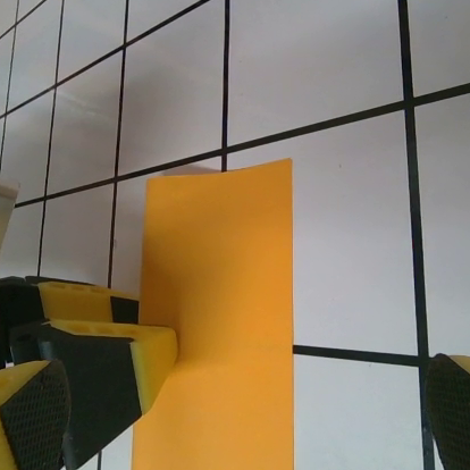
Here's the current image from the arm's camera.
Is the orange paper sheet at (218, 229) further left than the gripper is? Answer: Yes
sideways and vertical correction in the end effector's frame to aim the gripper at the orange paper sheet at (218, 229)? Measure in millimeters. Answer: left 12, down 40
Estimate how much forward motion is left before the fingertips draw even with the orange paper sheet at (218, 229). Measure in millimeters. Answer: 142
